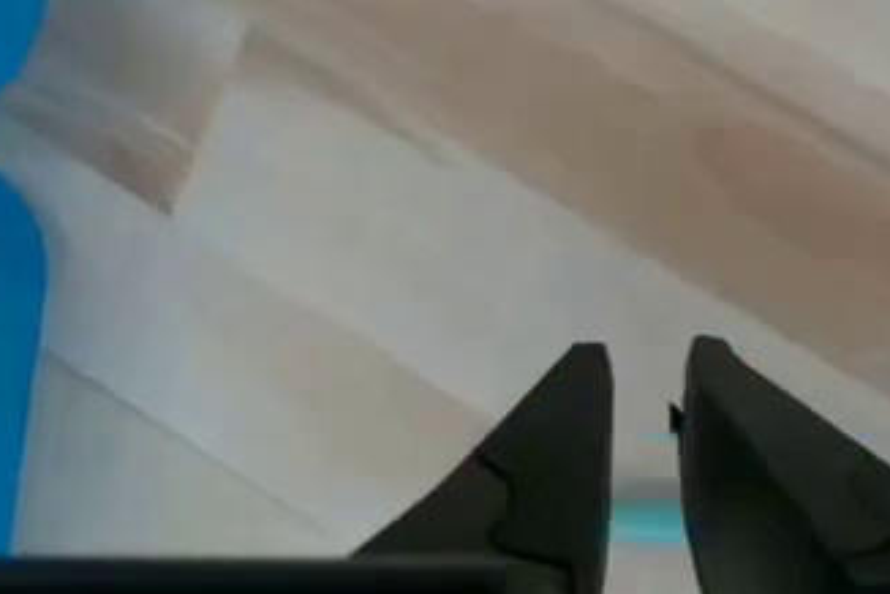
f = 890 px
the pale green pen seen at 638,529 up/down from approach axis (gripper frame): 5.4 centimetres down
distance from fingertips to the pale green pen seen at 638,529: 6.6 centimetres
